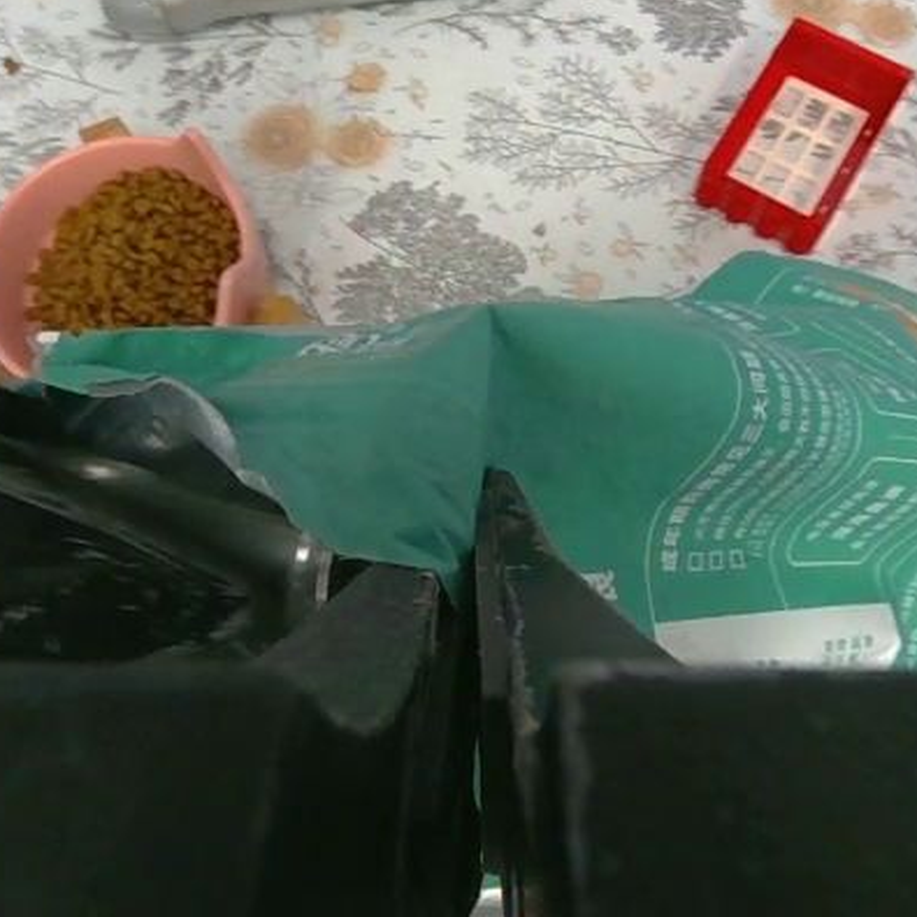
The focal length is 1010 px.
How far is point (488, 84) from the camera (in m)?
0.53
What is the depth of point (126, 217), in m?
0.46
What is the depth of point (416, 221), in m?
0.50
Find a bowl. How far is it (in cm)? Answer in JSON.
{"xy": [117, 268], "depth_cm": 45.2}
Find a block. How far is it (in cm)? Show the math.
Pixel: (799, 133)
Endpoints: (746, 227), (853, 42)
Size in pixels = √((853 − 746)² + (227 − 42)²) = 214 px
True size ≈ 10.5 cm
Depth = focal length × true size / size in pixels = 1010 × 10.5 / 214 = 49.6 cm
